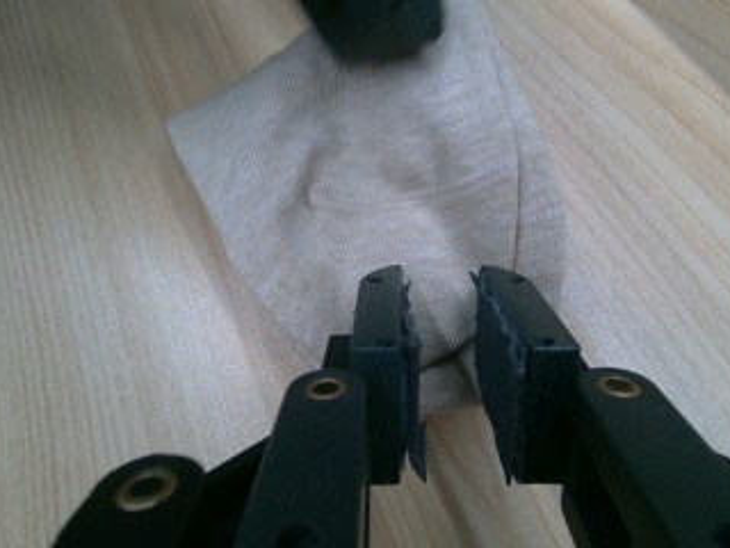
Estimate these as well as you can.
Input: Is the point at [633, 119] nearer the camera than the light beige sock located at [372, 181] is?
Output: no
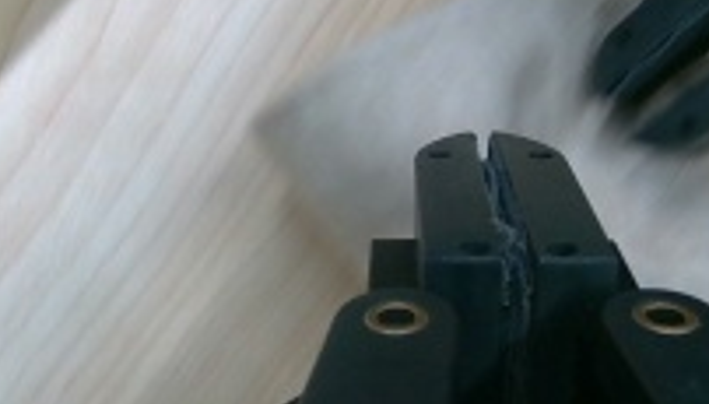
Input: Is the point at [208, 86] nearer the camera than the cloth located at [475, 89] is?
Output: no
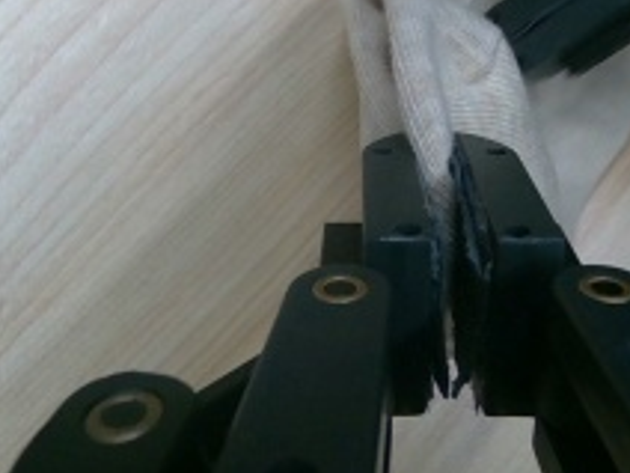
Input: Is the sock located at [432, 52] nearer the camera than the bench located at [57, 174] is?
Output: yes
